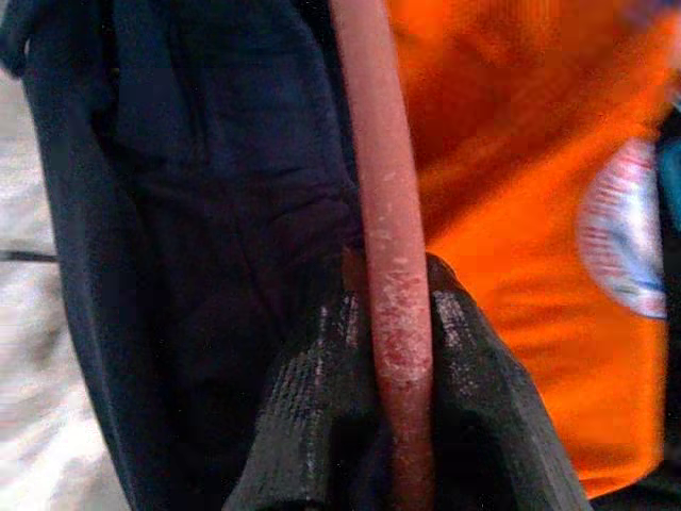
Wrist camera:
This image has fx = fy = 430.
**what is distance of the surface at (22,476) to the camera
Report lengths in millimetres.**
534 millimetres

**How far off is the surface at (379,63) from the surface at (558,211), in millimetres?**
61 millimetres

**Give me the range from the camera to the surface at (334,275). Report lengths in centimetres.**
6.6 centimetres

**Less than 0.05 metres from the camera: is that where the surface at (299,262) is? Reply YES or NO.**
NO

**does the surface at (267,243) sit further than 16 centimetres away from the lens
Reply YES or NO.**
NO

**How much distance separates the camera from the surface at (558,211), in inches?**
3.9 inches

